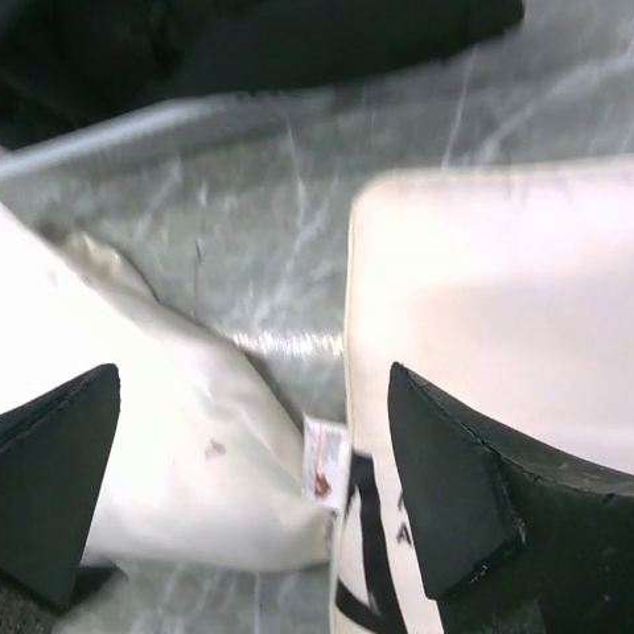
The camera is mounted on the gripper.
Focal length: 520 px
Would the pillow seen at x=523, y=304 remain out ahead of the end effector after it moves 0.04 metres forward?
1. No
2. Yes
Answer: 2. Yes
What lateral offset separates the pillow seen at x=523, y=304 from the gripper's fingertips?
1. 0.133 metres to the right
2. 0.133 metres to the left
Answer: 1. 0.133 metres to the right
